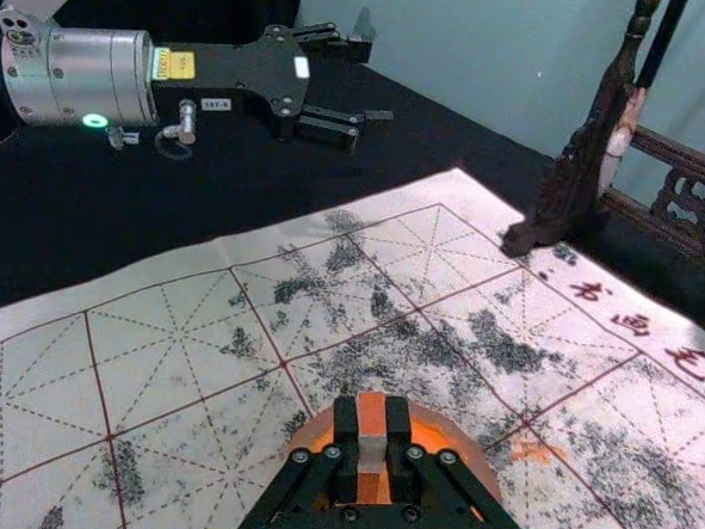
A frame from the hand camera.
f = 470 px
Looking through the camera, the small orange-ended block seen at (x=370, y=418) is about 0.156 m away.
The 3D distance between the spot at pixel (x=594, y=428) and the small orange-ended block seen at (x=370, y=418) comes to 0.158 m.
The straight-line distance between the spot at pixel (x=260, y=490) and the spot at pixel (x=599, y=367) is 0.205 m.
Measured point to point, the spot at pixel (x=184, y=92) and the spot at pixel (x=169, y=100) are 0.011 m apart.
